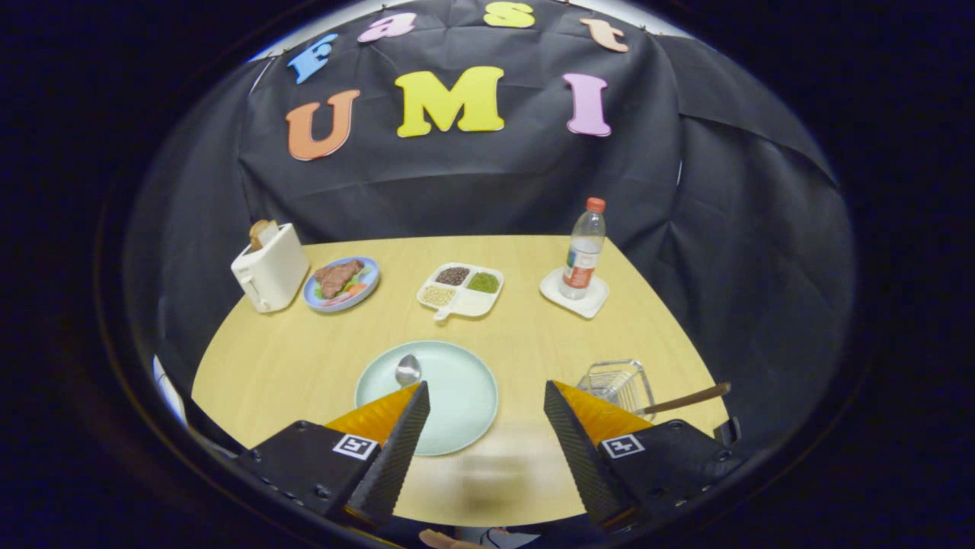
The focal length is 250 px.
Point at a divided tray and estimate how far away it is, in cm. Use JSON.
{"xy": [461, 291], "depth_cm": 50.1}
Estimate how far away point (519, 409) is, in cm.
29.6
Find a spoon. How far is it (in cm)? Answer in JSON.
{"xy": [407, 371], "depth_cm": 33.4}
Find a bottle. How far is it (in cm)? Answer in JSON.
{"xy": [583, 250], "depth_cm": 42.4}
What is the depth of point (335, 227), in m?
0.78
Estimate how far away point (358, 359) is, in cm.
35.7
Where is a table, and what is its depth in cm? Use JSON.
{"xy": [525, 335], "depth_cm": 42.1}
